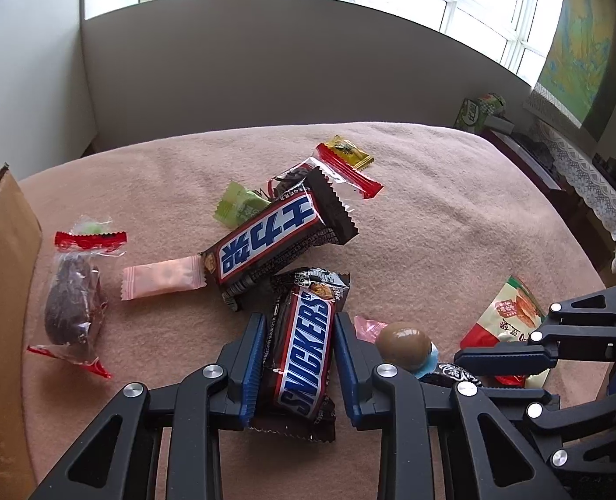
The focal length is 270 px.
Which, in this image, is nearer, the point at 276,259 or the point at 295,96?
the point at 276,259

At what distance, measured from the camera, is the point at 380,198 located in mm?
200

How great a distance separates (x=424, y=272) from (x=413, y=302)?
2.5cm

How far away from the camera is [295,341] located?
0.339ft

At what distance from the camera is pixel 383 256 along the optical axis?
0.166 m

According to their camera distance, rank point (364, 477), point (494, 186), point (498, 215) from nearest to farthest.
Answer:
point (364, 477), point (498, 215), point (494, 186)

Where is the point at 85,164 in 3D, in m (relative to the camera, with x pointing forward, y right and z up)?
(0.187, -0.217, 0.084)

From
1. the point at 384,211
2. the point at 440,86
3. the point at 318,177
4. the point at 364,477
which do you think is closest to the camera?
the point at 364,477

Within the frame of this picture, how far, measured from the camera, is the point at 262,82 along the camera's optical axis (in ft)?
1.803

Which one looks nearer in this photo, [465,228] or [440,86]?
[465,228]

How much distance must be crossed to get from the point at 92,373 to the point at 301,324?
0.363 ft

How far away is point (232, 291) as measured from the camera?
12.2cm

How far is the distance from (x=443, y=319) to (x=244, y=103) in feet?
2.093

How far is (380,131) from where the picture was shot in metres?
0.278

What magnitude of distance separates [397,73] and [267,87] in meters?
0.362

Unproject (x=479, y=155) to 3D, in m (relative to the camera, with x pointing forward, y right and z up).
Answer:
(0.308, 0.243, 0.133)

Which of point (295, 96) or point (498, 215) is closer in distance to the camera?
point (498, 215)

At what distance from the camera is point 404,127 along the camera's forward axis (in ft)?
0.991

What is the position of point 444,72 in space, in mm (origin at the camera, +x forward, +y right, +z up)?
(615, 422, 541)

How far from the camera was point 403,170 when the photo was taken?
23.3cm

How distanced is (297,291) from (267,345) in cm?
2.8

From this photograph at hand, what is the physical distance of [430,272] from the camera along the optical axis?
0.538 feet

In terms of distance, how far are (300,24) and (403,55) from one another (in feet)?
0.970
